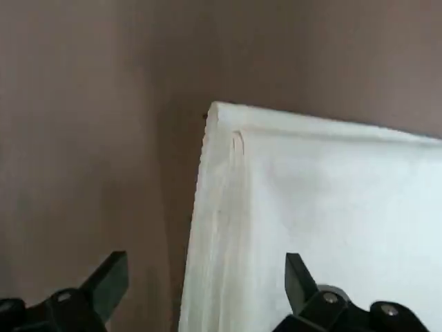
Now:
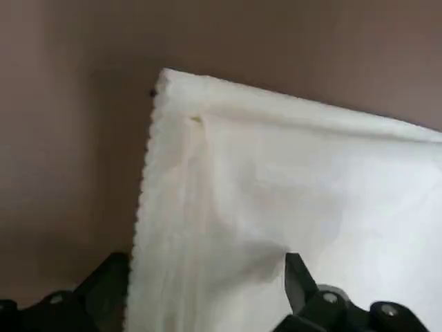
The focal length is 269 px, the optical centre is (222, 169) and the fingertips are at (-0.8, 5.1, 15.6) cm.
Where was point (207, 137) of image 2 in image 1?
[245, 144]
